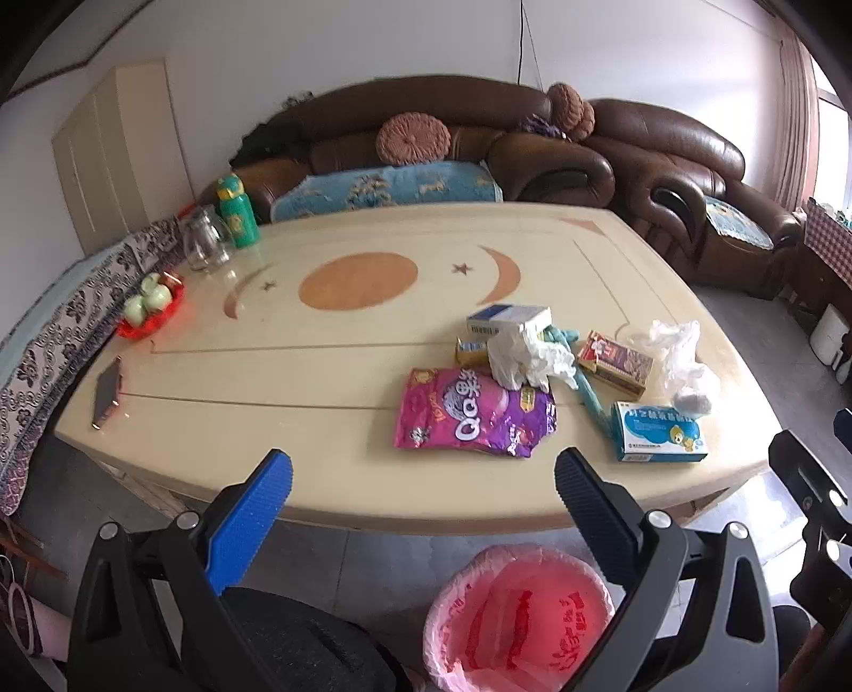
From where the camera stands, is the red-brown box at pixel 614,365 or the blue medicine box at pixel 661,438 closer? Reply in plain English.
The blue medicine box is closer to the camera.
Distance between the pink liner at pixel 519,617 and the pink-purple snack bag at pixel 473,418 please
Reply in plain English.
My estimate is 50.7 cm.
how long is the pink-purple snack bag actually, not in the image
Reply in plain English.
Approximately 15.9 cm.
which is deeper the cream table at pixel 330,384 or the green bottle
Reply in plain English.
I'd go with the green bottle.
